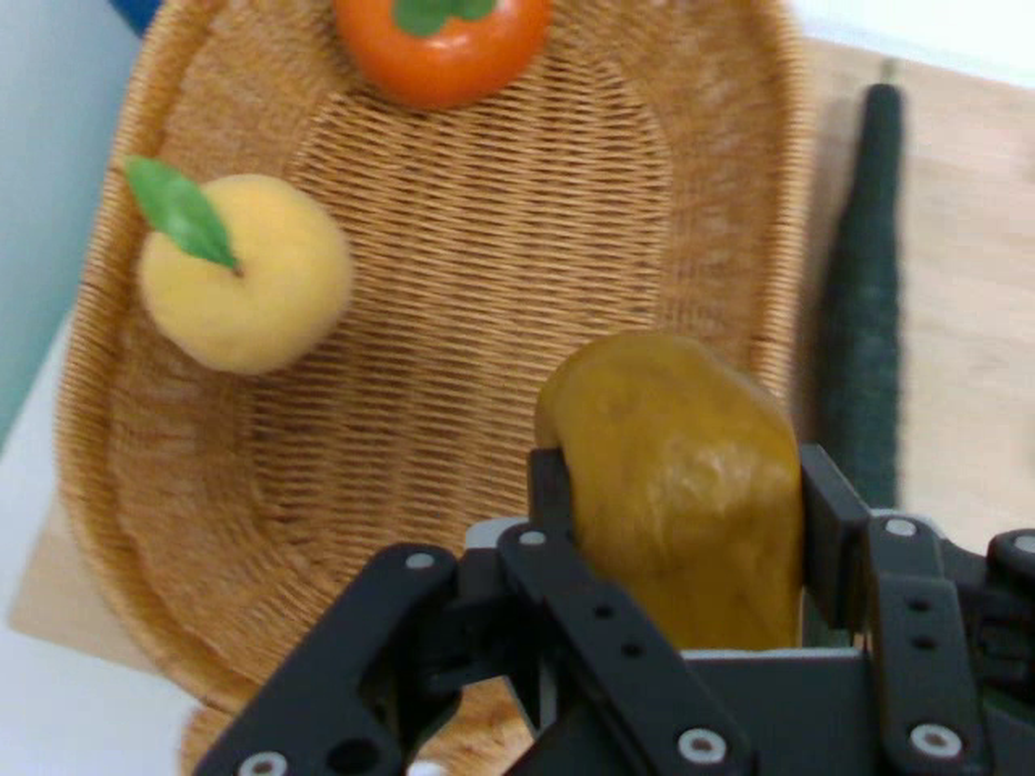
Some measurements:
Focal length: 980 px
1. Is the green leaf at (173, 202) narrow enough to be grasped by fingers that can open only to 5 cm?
yes
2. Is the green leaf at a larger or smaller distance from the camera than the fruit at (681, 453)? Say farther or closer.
farther
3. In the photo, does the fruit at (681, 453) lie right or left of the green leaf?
right
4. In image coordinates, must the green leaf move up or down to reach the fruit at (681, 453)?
down
